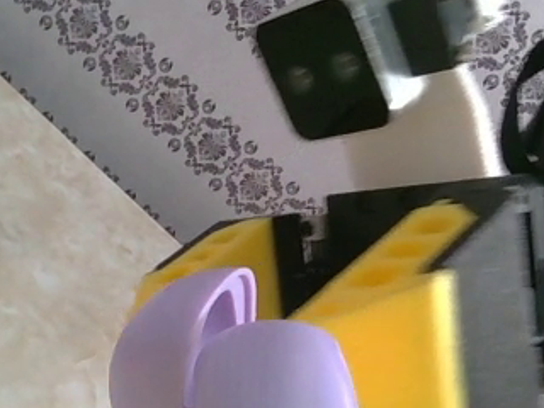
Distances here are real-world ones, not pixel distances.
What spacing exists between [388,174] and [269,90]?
46.8 centimetres

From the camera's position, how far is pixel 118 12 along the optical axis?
2.219 feet

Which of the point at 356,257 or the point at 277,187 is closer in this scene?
the point at 356,257

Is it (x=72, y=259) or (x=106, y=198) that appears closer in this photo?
(x=72, y=259)

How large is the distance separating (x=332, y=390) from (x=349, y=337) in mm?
55

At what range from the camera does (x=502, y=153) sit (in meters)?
0.26

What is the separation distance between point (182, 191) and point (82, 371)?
0.30 meters

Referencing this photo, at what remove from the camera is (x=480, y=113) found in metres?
0.20

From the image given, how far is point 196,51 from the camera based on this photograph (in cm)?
67.3

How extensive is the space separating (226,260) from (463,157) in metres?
0.08

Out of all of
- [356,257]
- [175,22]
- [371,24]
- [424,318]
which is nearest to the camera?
[424,318]

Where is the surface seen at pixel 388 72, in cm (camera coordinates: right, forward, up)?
(3.3, 19.2, 3.7)

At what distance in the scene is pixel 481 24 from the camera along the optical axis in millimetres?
201

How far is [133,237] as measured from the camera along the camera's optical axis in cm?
60.4

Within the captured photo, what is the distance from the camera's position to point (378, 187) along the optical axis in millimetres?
218

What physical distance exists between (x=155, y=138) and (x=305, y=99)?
51.5cm

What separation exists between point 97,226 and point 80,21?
0.23 metres

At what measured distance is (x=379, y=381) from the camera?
0.428ft

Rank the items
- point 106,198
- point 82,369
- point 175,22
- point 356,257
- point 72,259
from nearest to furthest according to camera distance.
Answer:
1. point 356,257
2. point 82,369
3. point 72,259
4. point 106,198
5. point 175,22

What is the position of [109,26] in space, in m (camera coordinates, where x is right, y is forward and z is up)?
(-0.163, 0.682, 0.178)

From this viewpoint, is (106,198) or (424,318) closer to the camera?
(424,318)

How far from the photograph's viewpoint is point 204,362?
3.18 inches

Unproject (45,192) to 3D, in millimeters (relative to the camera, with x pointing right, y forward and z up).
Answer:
(-188, 555, 9)
